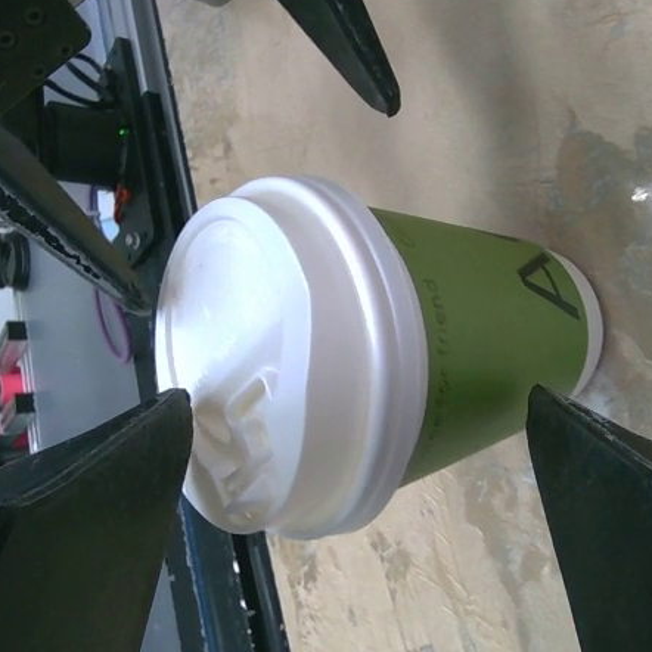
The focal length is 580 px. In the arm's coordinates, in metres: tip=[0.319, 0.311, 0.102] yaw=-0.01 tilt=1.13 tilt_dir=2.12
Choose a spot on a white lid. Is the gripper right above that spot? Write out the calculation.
White lid: pixel (294, 342)
Where the gripper would land: (357, 400)
Offset right in the picture ≈ 0.019 m (as if seen from straight overhead; perspective puts the point's pixel left of the landing spot)
Offset up in the picture ≈ 0.016 m
Picture right, in the arm's axes = (cos(yaw), sin(yaw)) = (cos(-0.01), sin(-0.01)) = (1.000, -0.010)
Picture up, in the arm's axes = (-sin(yaw), cos(yaw)) = (0.010, 1.000)
Move = offset right × picture right + offset up × picture up = 0.019 × (1.000, -0.010) + 0.016 × (0.010, 1.000) = (0.019, 0.016) m
New position = tip + move = (0.319, 0.311) + (0.019, 0.016) = (0.338, 0.327) m
Distance to move = √(0.019² + 0.016²) = 0.025 m
Lined up (within 0.02 m)? 0.025 ≥ 0.02, so no
